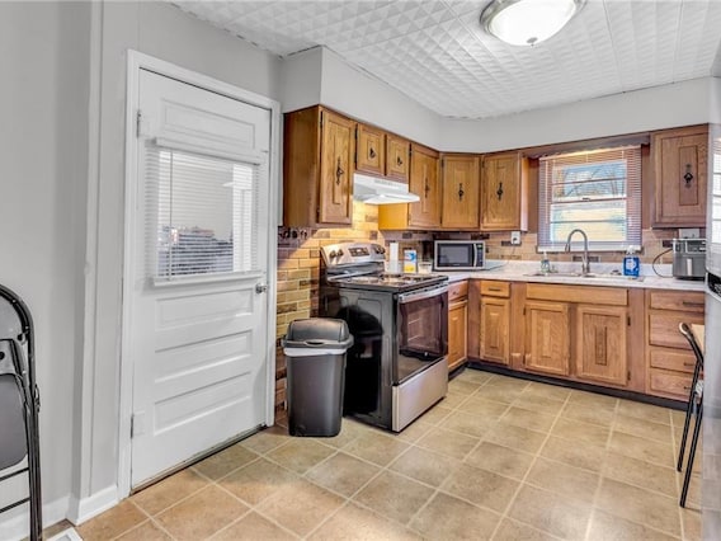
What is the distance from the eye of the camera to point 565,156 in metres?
3.80

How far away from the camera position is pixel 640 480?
198 centimetres

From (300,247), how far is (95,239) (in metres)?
1.31

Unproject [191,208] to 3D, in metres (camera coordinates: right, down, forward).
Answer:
(-0.92, -0.34, 2.21)

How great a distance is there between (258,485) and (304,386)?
0.60m

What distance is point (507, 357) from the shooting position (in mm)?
3541

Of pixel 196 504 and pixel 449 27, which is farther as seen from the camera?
pixel 449 27

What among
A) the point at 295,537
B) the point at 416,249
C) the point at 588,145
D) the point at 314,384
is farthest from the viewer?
the point at 416,249

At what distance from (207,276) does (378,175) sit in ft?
4.96

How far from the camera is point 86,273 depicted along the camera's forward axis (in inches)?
70.7

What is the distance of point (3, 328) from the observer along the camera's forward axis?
161 cm

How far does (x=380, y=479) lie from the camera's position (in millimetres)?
2060

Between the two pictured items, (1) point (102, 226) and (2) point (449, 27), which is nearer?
(1) point (102, 226)

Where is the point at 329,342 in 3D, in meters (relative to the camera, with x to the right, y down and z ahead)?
(-0.19, 0.44, 2.45)

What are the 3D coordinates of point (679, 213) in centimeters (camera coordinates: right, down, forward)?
(250, -44, 298)

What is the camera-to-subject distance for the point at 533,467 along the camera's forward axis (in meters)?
2.13

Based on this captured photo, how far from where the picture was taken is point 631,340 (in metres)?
2.97

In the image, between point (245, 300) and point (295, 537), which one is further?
point (245, 300)

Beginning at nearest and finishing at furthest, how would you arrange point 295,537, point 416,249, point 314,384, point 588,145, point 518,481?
point 295,537, point 518,481, point 314,384, point 588,145, point 416,249

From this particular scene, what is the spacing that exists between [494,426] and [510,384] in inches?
34.7

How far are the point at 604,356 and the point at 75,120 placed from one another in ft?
12.2

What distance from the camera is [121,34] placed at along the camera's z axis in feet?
6.10

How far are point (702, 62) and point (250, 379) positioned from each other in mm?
3728
